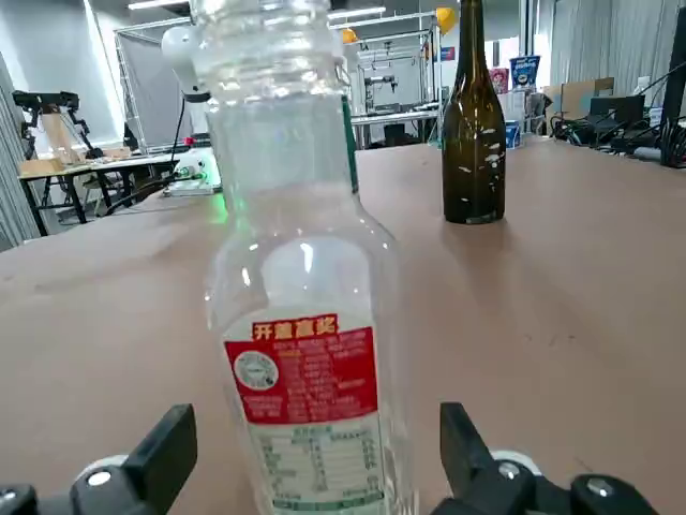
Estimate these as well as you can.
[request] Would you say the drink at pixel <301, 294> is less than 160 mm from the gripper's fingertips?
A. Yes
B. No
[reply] A.
